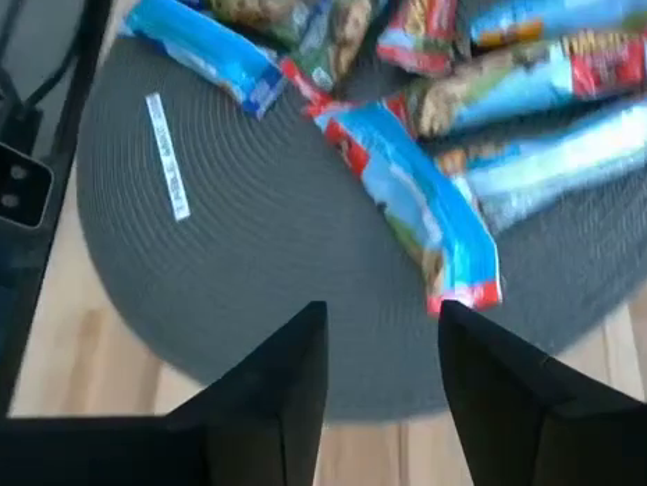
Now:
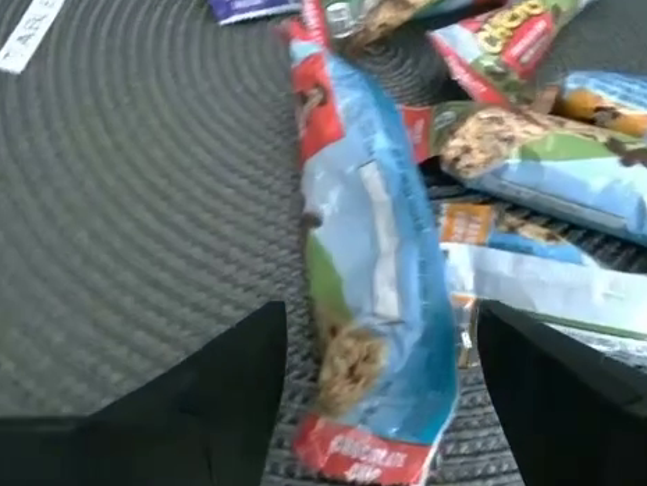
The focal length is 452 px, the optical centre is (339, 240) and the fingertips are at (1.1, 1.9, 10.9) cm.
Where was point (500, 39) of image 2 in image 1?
[420, 22]
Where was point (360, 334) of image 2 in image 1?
[431, 251]
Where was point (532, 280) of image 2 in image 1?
[497, 176]
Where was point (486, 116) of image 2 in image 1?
[433, 91]
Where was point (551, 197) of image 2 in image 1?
[497, 113]
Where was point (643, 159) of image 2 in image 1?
[540, 59]
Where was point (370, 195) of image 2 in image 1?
[400, 179]
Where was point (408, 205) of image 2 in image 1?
[419, 176]
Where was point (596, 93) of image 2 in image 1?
[494, 29]
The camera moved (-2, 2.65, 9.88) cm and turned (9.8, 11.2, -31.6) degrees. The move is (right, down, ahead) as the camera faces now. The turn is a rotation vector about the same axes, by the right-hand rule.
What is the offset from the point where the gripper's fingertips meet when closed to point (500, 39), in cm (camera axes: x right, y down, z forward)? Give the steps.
Match in image 1: (420, 22)
Lens distortion: small
Corrected for the turn = (420, 22) rotated by (-9.8, -11.2, 31.6) degrees = (406, 157)
Parallax in y = 157 - 39 = 118 px
Pixels from centre = 157 - 240 = -83 px
Depth = (focal length × move down - pixels from centre × move ahead) / parallax = (452 × 2.65 - (-83) × 9.88) / 118 = (1197.8 - (-820.04)) / 118 = 2017.84 / 118 = 17.1 cm
Right of the camera = (x - centre x) × depth / focal length = (500 - 339) × 17.1 / 452 = 6.1 cm
Down from the camera = (y - centre y) × depth / focal length = (39 - 240) × 17.1 / 452 = -7.6 cm
From the fingertips = (right, down, depth) - fingertips = (6.1, -7.6, 17.1) - (1.1, 1.9, 10.9) = (5.0, -9.5, 6.2) cm
If I closed now, would that point be between the fingertips? no
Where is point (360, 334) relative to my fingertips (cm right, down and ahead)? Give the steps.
Match in image 1: (431, 251)
Lens distortion: small
Corrected for the turn = (431, 251) rotated by (-9.8, -11.2, 31.6) degrees = (306, 348)
Parallax in x = 306 - 360 = -54 px
Pixels from centre = 306 - 339 = -33 px
Depth = (focal length × move right - pixels from centre × move ahead) / parallax = (452 × (-2) - (-33) × 9.88) / (-54) = (-904 - (-326.04)) / (-54) = -577.96 / (-54) = 10.7 cm
Right of the camera = (x - centre x) × depth / focal length = (360 - 339) × 10.7 / 452 = 0.5 cm
Down from the camera = (y - centre y) × depth / focal length = (334 - 240) × 10.7 / 452 = 2.2 cm
From the fingertips = (right, down, depth) - fingertips = (0.5, 2.2, 10.7) - (1.1, 1.9, 10.9) = (-0.6, 0.3, -0.2) cm
If I closed now, would that point be between the fingertips? yes
